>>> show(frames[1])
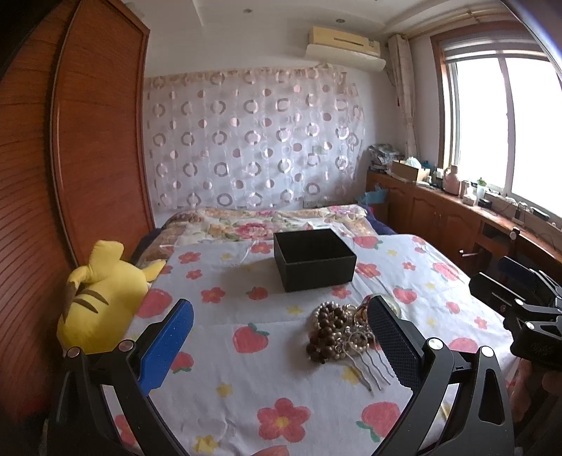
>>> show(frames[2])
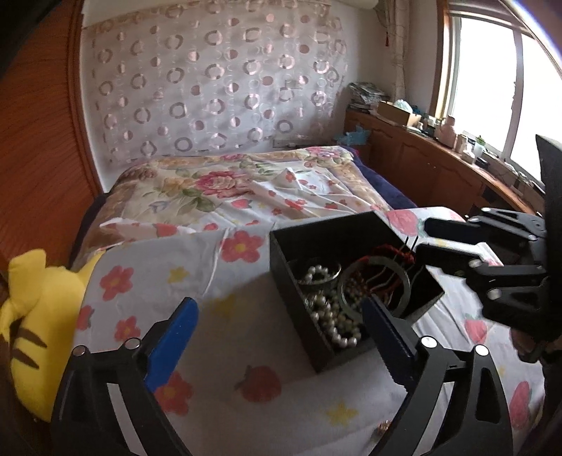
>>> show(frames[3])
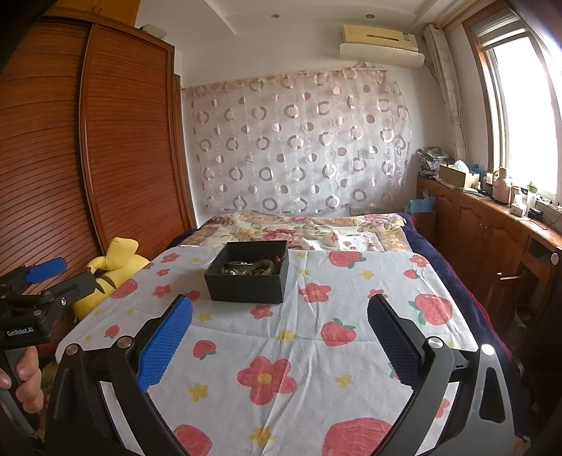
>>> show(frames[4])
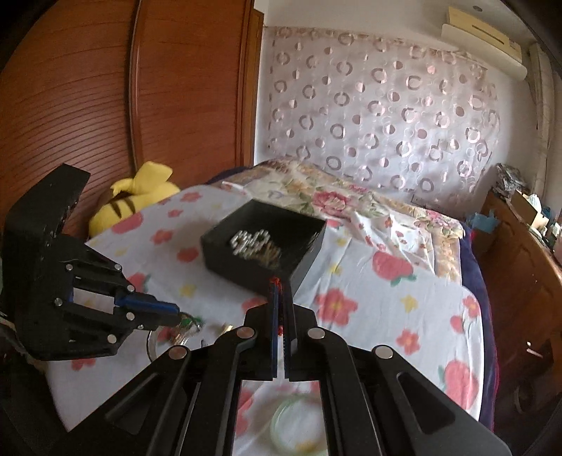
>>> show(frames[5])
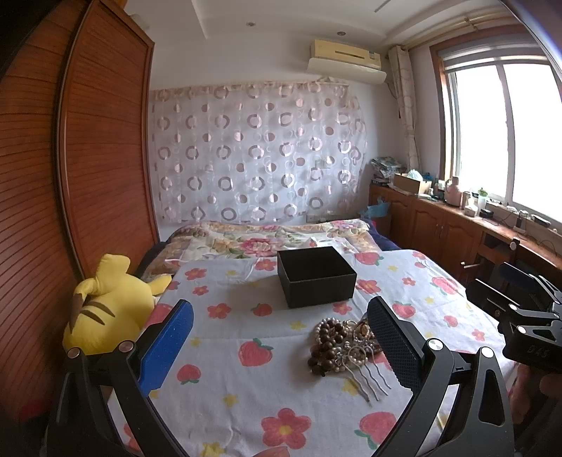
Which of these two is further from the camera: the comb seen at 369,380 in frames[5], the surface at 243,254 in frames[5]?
The surface at 243,254 in frames[5] is further.
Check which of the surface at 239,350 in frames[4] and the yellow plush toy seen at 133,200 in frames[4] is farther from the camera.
It would be the yellow plush toy seen at 133,200 in frames[4].
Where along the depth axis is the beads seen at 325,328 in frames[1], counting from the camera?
Close to 252mm.
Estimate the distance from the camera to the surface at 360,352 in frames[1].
239mm.
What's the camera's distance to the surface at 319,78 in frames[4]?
About 1590mm from the camera.
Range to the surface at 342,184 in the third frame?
Somewhere near 2061mm.
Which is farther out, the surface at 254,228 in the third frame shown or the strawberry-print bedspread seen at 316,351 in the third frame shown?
The surface at 254,228 in the third frame shown is the more distant one.
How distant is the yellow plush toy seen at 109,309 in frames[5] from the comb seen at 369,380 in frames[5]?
About 649mm apart.
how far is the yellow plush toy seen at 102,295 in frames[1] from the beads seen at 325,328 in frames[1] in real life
approx 593mm
